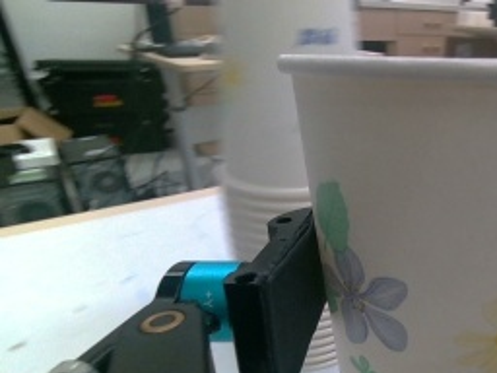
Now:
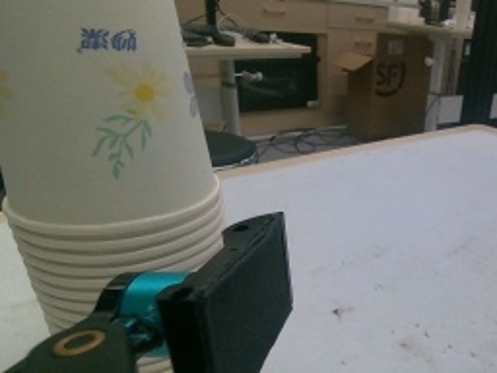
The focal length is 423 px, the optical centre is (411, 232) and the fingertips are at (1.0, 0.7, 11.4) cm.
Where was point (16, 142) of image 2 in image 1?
[242, 120]
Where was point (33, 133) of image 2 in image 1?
[257, 112]
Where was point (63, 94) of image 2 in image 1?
[282, 81]
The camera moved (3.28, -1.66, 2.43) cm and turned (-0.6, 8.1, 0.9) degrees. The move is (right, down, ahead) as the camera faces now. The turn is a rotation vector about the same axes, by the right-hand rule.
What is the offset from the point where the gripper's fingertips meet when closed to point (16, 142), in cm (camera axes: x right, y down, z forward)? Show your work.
Match in image 1: (242, 120)
Lens distortion: small
Corrected for the turn = (242, 120) rotated by (0.6, -8.1, -0.9) degrees = (165, 110)
Disparity in x = 165 − 16 = 149 px
Pixels from centre = 165 − 411 = -246 px
Depth = (focal length × move right − pixels from centre × move ahead) ÷ disparity = (423 × 3.28 − (-246) × 2.43) ÷ 149 = (1387.44 − (-597.78)) ÷ 149 = 1985.22 ÷ 149 = 13.3 cm
Right of the camera ≈ -12.6 cm
Down from the camera ≈ -2.9 cm
From the fingertips = (right, down, depth) − fingertips = (-12.6, -2.9, 13.3) − (1.0, 0.7, 11.4) = (-13.6, -3.6, 1.9) cm
Between the fingers? no
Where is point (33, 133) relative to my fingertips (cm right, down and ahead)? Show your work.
Match in image 1: (257, 112)
Lens distortion: small
Corrected for the turn = (257, 112) rotated by (0.6, -8.1, -0.9) degrees = (182, 102)
Disparity in x = 182 − 33 = 149 px
Pixels from centre = 182 − 411 = -229 px
Depth = (focal length × move right − pixels from centre × move ahead) ÷ disparity = (423 × 3.28 − (-229) × 2.43) ÷ 149 = (1387.44 − (-556.47)) ÷ 149 = 1943.91 ÷ 149 = 13.0 cm
Right of the camera = (x − centre x) × depth ÷ focal length = (33 − 411) × 13.0 ÷ 423 = -11.6 cm
Down from the camera = (y − centre y) × depth ÷ focal length = (133 − 232) × 13.0 ÷ 423 = -3.0 cm
From the fingertips = (right, down, depth) − fingertips = (-11.6, -3.0, 13.0) − (1.0, 0.7, 11.4) = (-12.6, -3.7, 1.6) cm
Between the fingers? no
